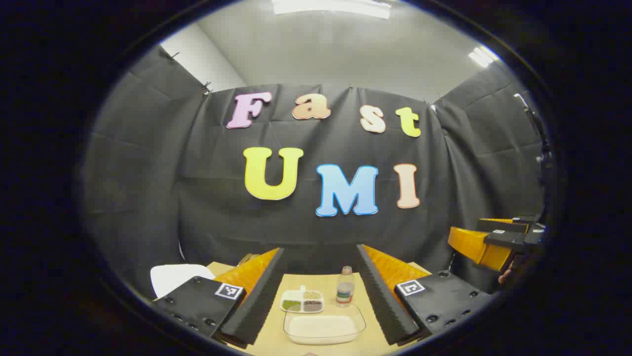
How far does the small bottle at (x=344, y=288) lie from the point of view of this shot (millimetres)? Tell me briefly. Looks like 420 millimetres.
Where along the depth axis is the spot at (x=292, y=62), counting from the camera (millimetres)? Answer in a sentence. The depth is 1715 millimetres.
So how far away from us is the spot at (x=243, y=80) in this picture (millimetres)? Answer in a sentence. That's 2043 millimetres.
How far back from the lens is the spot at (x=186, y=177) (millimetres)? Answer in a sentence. That's 789 millimetres.
